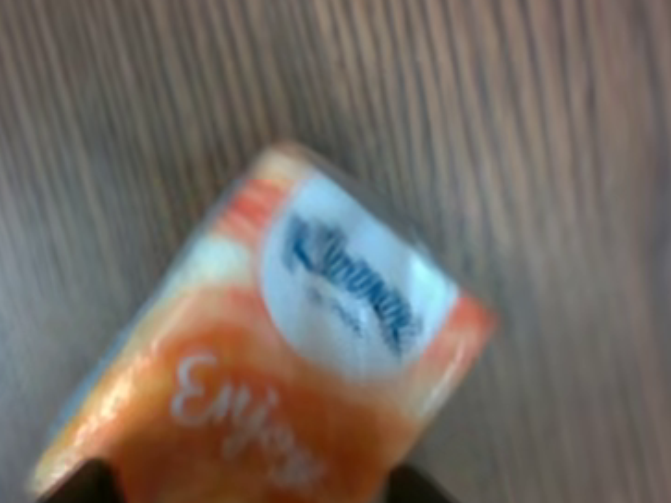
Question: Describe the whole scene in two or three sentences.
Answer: A shiny orange packet with a pale blue-white label area, dark blue lettering and the word "Enjoy" in white script sits at an angle on a brown surface with a wood-grain pattern. Two dark shapes, probably the gripper's fingertips, show at the bottom edge. The picture is blurry.

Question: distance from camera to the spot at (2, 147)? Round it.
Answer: approx. 12 centimeters

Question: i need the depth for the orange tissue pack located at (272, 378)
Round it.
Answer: approx. 9 centimeters

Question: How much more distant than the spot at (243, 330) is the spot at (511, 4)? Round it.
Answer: approx. 4 centimeters

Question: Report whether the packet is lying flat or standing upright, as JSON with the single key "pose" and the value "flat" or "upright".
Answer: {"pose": "flat"}

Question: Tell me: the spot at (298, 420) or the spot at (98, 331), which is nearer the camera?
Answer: the spot at (298, 420)

